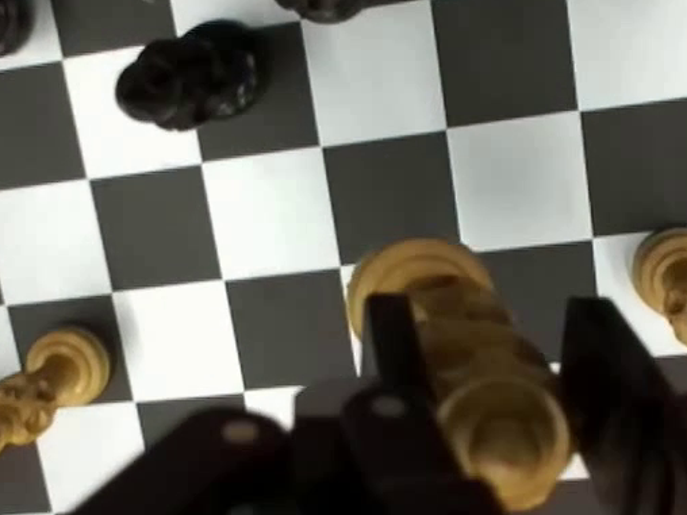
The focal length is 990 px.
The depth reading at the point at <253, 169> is 318 mm.
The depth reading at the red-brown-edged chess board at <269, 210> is 321 mm.
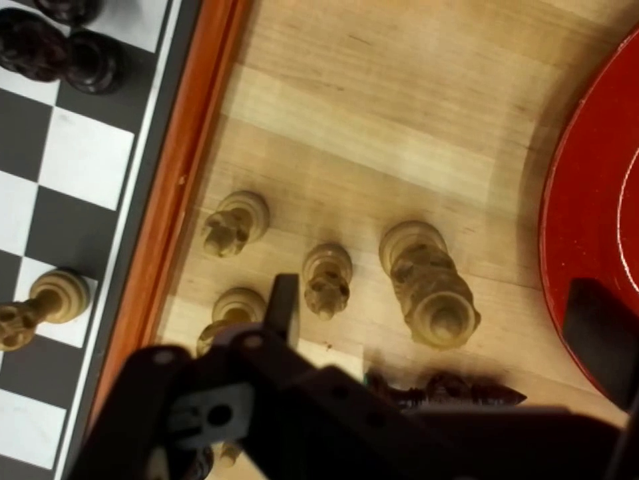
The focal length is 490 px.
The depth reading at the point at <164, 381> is 100 mm.
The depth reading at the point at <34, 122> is 242 mm.
